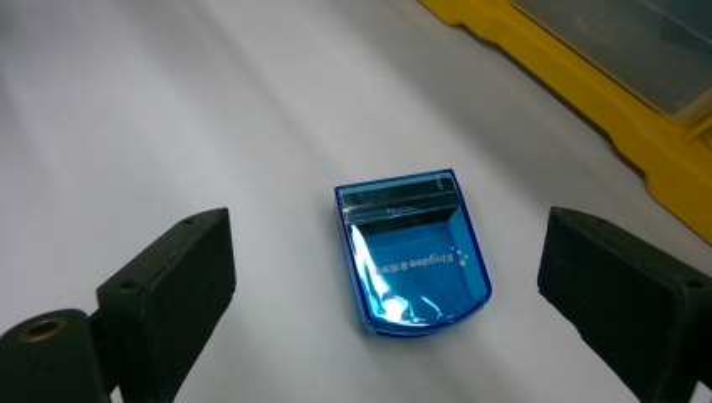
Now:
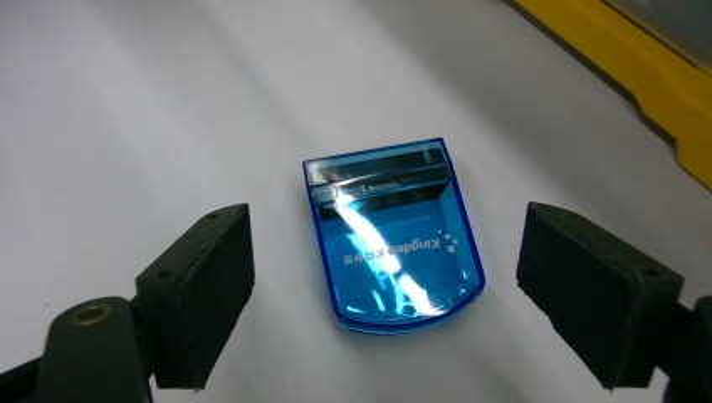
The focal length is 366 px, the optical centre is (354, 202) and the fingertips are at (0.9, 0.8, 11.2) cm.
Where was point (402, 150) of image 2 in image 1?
[418, 179]
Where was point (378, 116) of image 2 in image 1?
[394, 149]
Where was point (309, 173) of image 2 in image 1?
[341, 197]
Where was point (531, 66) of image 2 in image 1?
[523, 108]
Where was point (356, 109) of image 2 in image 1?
[375, 143]
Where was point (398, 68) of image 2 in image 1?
[410, 107]
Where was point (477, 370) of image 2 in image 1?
[484, 369]
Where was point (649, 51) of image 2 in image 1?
[619, 99]
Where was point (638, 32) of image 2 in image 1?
[610, 83]
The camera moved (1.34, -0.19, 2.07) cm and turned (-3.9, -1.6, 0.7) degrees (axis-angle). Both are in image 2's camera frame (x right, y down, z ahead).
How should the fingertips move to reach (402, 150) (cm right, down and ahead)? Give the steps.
Same point in image 1: (418, 179)
Lens distortion: small
Corrected for the turn = (418, 179) rotated by (3.9, 1.6, -0.7) degrees = (429, 153)
Shift in x = 429 - 402 = 27 px
Pixels from centre = 429 - 354 = 75 px
Depth = (focal length · move right - pixels from centre · move ahead) / shift = (366 · 1.34 - 75 · 2.07) / 27 = (490.44 - 155.25) / 27 = 335.19 / 27 = 12.4 cm
Right of the camera = (x - centre x) · depth / focal length = (402 - 354) · 12.4 / 366 = 1.6 cm
Down from the camera = (y - centre y) · depth / focal length = (150 - 202) · 12.4 / 366 = -1.8 cm
Offset = (right, down, depth) - fingertips = (1.6, -1.8, 12.4) - (0.9, 0.8, 11.2) = (0.7, -2.6, 1.2) cm
Would closing now pinch that exact spot? no
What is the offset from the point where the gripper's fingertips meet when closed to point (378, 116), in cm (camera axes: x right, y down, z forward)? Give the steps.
Same point in image 1: (394, 149)
Lens distortion: small
Corrected for the turn = (394, 149) rotated by (3.9, 1.6, -0.7) degrees = (404, 122)
Shift in x = 404 - 378 = 26 px
Pixels from centre = 404 - 354 = 50 px
Depth = (focal length · move right - pixels from centre · move ahead) / shift = (366 · 1.34 - 50 · 2.07) / 26 = (490.44 - 103.5) / 26 = 386.94 / 26 = 14.9 cm
Right of the camera = (x - centre x) · depth / focal length = (378 - 354) · 14.9 / 366 = 1.0 cm
Down from the camera = (y - centre y) · depth / focal length = (116 - 202) · 14.9 / 366 = -3.5 cm
Offset = (right, down, depth) - fingertips = (1.0, -3.5, 14.9) - (0.9, 0.8, 11.2) = (0.1, -4.3, 3.7) cm
Would closing now pinch that exact spot? no
